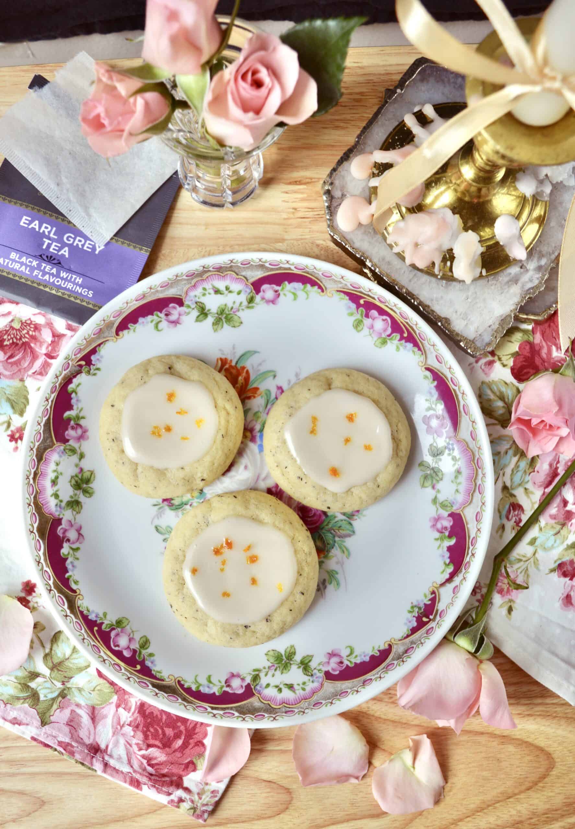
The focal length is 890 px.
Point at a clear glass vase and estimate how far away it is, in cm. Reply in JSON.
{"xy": [208, 160], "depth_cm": 35.0}
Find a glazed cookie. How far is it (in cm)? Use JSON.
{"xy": [240, 569], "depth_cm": 37.8}
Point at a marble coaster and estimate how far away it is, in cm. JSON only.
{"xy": [425, 289], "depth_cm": 38.4}
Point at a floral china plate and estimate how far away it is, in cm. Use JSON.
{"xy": [356, 551], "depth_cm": 39.2}
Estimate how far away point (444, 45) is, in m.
0.295
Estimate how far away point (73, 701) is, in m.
0.395
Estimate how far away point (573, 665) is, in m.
0.391
